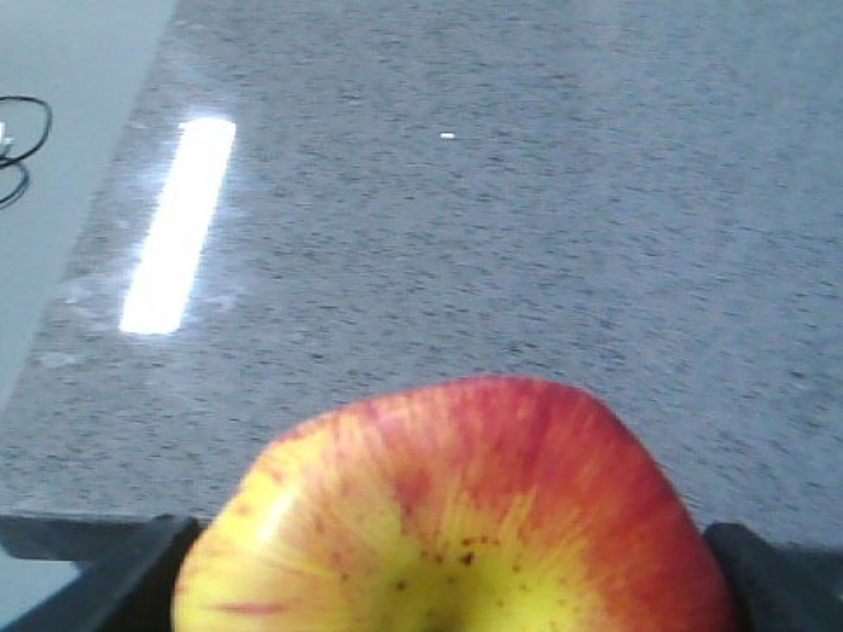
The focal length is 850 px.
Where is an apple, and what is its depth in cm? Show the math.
Location: (454, 598)
Edge pixels: (175, 593), (729, 593)
Span in pixels = 729 - 175 = 554 px
True span ~ 6.3 cm
Depth = focal length * true span / span in pixels = 850 * 6.3 / 554 = 9.7 cm
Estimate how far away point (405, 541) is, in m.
0.094
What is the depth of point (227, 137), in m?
0.476
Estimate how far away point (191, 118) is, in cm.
48.6
